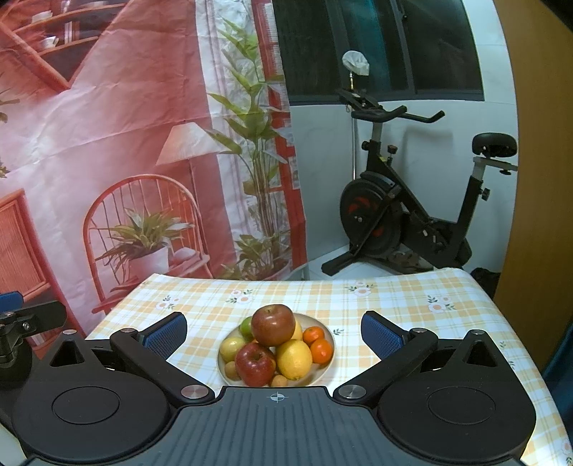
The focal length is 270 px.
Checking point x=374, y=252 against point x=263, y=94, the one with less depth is point x=263, y=94.
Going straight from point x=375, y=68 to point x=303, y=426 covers 1975 mm.
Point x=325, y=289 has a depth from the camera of 592 mm.
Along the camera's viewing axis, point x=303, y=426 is 47 mm out.
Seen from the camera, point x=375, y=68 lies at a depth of 1404 mm.
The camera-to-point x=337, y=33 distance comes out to 1405 mm.
